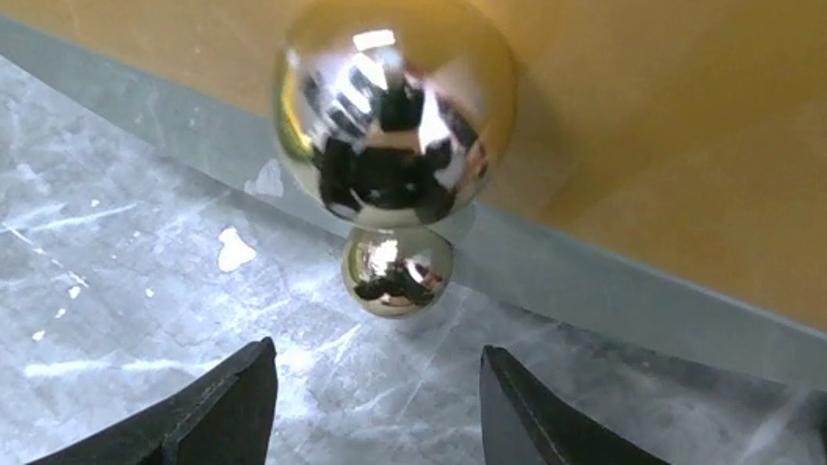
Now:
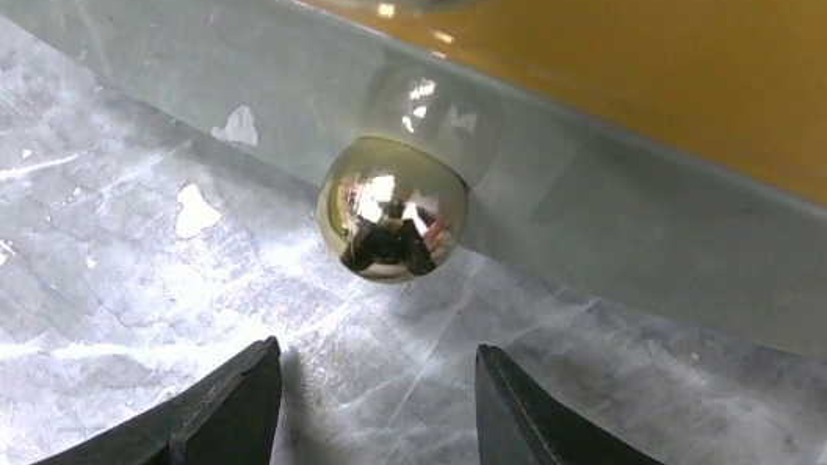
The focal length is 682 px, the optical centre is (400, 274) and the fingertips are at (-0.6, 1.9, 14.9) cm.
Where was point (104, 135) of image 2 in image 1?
[157, 187]
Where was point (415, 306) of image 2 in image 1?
[416, 325]
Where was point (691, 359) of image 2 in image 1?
[643, 366]
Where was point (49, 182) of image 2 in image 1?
[114, 226]
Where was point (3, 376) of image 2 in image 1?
[82, 387]
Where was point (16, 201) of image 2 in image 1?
[87, 242]
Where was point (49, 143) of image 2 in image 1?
[113, 194]
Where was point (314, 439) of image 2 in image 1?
[335, 435]
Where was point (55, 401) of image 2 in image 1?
[125, 407]
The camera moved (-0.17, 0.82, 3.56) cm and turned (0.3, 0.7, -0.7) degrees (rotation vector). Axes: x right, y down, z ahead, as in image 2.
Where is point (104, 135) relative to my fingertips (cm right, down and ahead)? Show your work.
Same point in image 1: (157, 187)
Lens distortion: small
With the camera's turn undone = (157, 187) rotated by (-0.3, -0.7, 0.7) degrees = (149, 187)
Disparity in y = 187 − 135 = 52 px
Pixels from centre = 187 − 274 = -87 px
Depth = (focal length × move down − pixels from centre × move ahead) / disparity = (682 × 0.82 − (-87) × 3.56) / 52 = (559.24 − (-309.72)) / 52 = 868.96 / 52 = 16.7 cm
Right of the camera = (x − centre x) × depth / focal length = (104 − 400) × 16.7 / 682 = -7.2 cm
Down from the camera = (y − centre y) × depth / focal length = (135 − 274) × 16.7 / 682 = -3.4 cm
Offset = (right, down, depth) − fingertips = (-7.2, -3.4, 16.7) − (-0.6, 1.9, 14.9) = (-6.6, -5.3, 1.8) cm
Is that point where the fingertips would close? no
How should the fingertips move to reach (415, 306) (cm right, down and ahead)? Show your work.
Same point in image 1: (416, 325)
Lens distortion: small
With the camera's turn undone = (416, 325) rotated by (-0.3, -0.7, 0.7) degrees = (407, 329)
Disparity in y = 329 − 306 = 23 px
Pixels from centre = 329 − 274 = 55 px
Depth = (focal length × move down − pixels from centre × move ahead) / disparity = (682 × 0.82 − 55 × 3.56) / 23 = (559.24 − 195.8) / 23 = 363.44 / 23 = 15.8 cm
Right of the camera = (x − centre x) × depth / focal length = (415 − 400) × 15.8 / 682 = 0.3 cm
Down from the camera = (y − centre y) × depth / focal length = (306 − 274) × 15.8 / 682 = 0.7 cm
Offset = (right, down, depth) − fingertips = (0.3, 0.7, 15.8) − (-0.6, 1.9, 14.9) = (0.9, -1.2, 0.9) cm
Is that point where the fingertips would close? maybe
